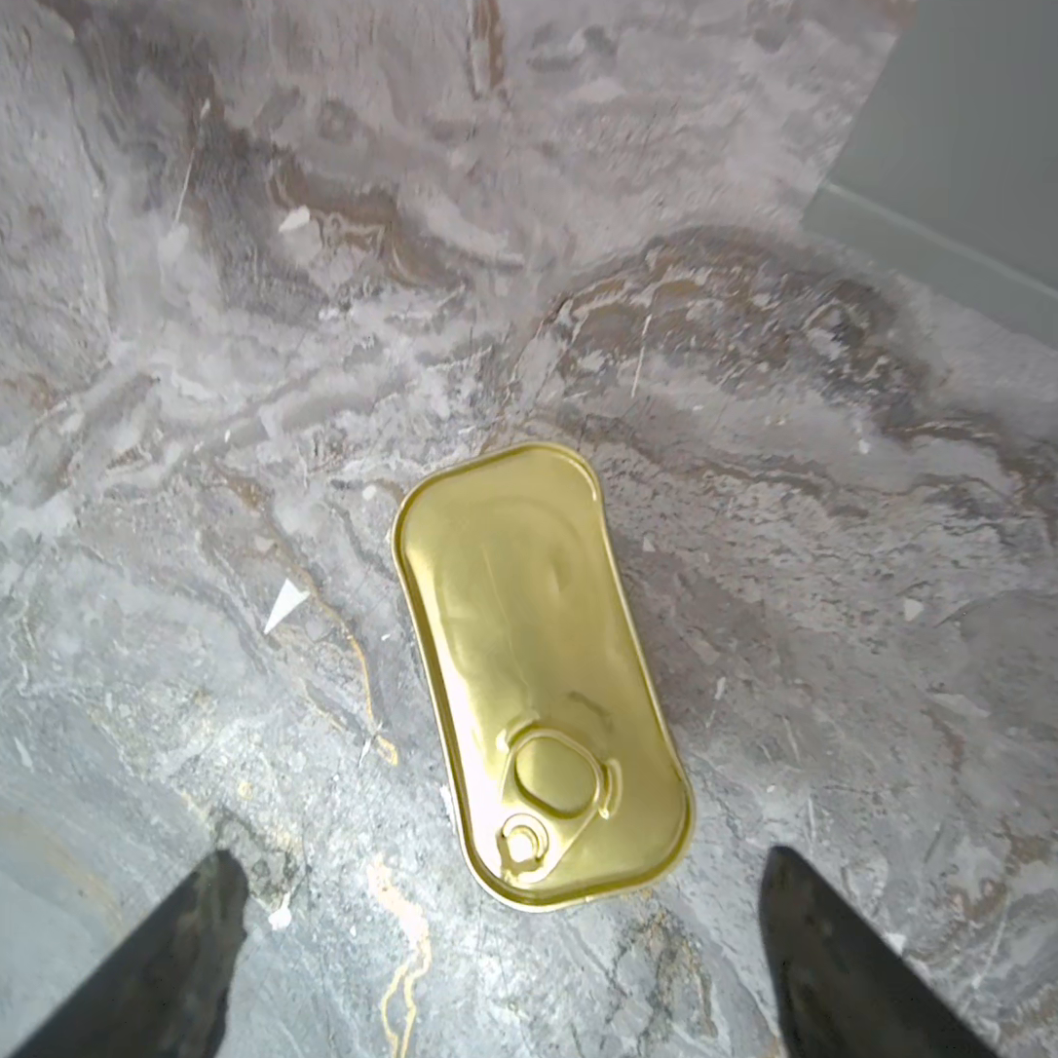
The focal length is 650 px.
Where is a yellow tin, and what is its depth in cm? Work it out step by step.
Location: (573, 793)
Opposite edges: (435, 708), (640, 647)
Size in the image = √((640 − 435)² + (708 − 647)²) = 214 px
True size ≈ 5.2 cm
Depth = focal length × true size ÷ size in the image = 650 × 5.2 ÷ 214 = 15.8 cm
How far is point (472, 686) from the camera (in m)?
0.162
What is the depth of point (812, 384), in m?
0.202
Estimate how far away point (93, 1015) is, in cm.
6.5
